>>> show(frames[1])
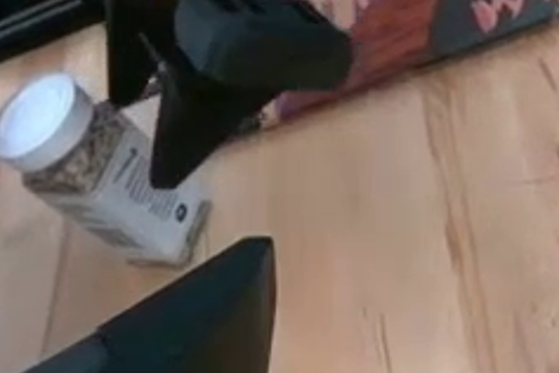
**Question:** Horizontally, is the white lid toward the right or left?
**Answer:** left

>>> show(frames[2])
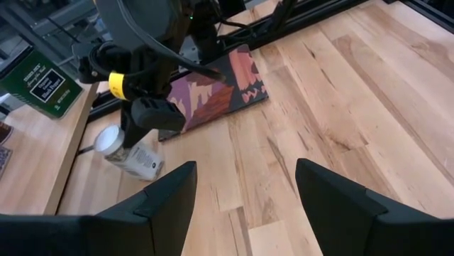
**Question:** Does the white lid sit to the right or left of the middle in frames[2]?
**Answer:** left

